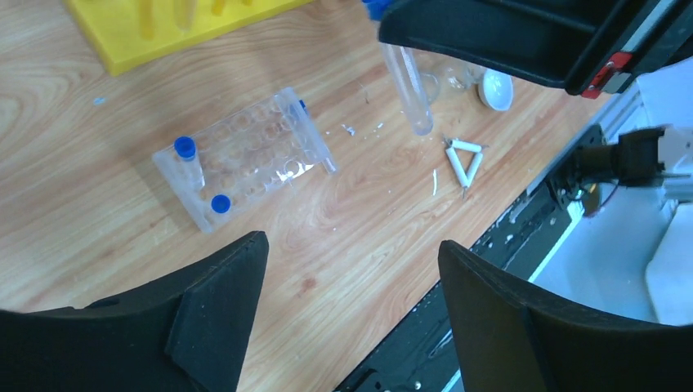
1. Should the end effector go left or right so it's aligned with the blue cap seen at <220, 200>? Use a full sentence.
With the gripper as reference, the blue cap seen at <220, 200> sits to the left.
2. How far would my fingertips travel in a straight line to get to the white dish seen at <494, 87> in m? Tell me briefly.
The white dish sits 0.440 metres from the gripper's fingertips.
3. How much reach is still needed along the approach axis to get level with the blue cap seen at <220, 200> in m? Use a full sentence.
The forward distance from the fingertips along the gripper's axis to the blue cap seen at <220, 200> is 0.074 metres.
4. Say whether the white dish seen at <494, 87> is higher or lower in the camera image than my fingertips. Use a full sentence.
In the camera image, the white dish seen at <494, 87> appears higher than the fingertips.
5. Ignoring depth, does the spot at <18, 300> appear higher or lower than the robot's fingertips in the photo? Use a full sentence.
In the photo, the spot at <18, 300> appears lower than the robot's fingertips.
